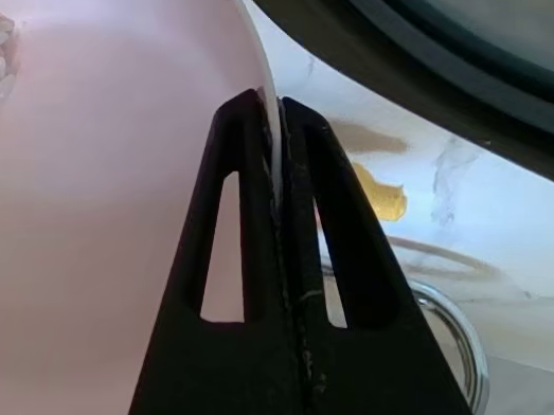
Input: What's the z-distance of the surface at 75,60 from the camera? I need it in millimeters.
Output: 167mm
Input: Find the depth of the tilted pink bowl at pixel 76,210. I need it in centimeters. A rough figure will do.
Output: 17cm
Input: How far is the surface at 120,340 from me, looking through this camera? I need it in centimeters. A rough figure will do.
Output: 17cm
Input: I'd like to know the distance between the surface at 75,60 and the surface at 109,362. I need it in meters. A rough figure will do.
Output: 0.08m
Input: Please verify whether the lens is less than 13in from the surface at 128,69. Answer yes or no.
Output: yes
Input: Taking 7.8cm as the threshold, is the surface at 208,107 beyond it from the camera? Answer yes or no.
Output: yes
